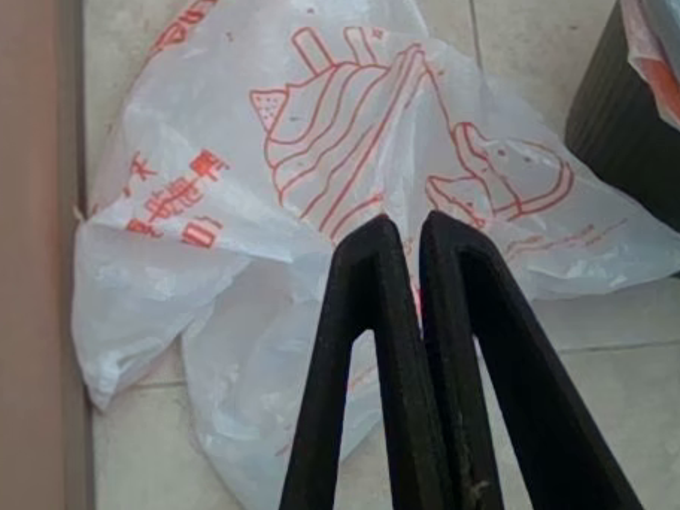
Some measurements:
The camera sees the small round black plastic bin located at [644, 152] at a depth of 56.8 cm.
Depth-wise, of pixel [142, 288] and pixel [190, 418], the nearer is pixel [142, 288].
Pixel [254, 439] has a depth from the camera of 63.4 cm.
